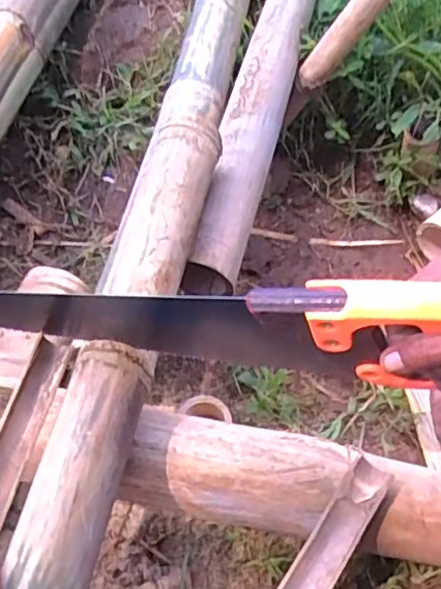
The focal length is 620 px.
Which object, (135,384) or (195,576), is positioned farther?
(195,576)

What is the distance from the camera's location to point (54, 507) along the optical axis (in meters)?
0.45

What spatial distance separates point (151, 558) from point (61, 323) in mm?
272

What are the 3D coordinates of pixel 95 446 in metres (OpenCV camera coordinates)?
(-0.097, 0.118, 0.476)

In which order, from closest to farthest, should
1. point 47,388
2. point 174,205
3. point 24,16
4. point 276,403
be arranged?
point 47,388, point 174,205, point 276,403, point 24,16

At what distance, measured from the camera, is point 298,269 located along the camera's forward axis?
0.85m

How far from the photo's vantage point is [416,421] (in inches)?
27.25

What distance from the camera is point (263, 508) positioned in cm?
54.8

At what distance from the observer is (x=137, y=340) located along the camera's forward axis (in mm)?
507

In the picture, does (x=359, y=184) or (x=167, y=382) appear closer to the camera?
(x=167, y=382)

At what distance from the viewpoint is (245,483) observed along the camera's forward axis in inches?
21.30

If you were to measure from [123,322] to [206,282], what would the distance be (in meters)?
0.16

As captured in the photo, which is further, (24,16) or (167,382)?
(24,16)

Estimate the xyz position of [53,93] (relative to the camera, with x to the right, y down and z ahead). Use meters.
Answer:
(-0.257, -0.308, 0.971)

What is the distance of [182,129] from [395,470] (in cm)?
39.2

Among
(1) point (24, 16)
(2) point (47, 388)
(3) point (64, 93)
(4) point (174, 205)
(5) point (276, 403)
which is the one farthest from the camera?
(3) point (64, 93)

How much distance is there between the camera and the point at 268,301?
1.367 feet

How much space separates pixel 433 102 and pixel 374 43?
4.50 inches

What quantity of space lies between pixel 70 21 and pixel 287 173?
424 mm

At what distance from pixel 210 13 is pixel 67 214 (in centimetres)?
35.0

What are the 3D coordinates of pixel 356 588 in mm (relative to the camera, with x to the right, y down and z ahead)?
(137, 297, 612)

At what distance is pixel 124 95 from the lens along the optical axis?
0.98m

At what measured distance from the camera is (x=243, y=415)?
710 mm
